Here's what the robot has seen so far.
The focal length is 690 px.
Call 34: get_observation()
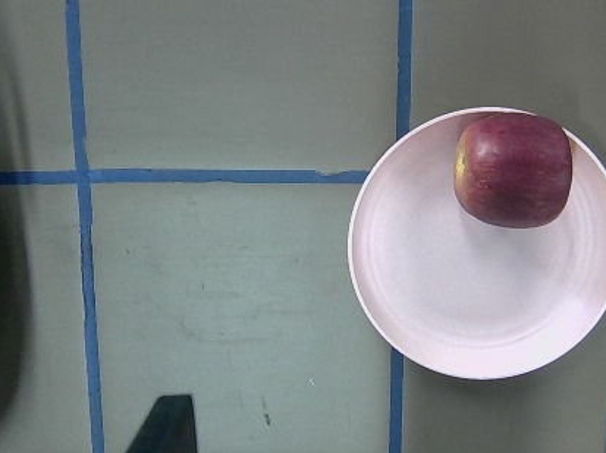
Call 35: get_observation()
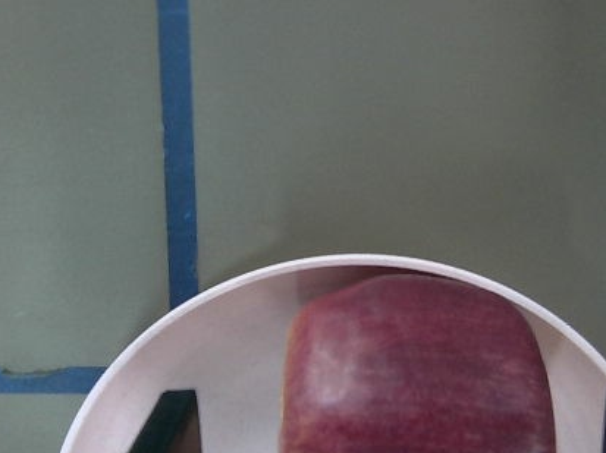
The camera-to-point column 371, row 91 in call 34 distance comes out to 502 millimetres.
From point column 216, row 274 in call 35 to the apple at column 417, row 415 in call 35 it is 100 millimetres.
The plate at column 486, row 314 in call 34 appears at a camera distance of 513 millimetres.
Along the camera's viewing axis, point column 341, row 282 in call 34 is 525 millimetres out.
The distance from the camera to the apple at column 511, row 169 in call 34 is 422 millimetres.
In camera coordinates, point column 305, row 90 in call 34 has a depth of 507 millimetres.
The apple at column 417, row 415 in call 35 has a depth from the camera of 151 millimetres.
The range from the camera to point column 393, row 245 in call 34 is 509 millimetres.
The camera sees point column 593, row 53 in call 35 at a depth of 211 millimetres.
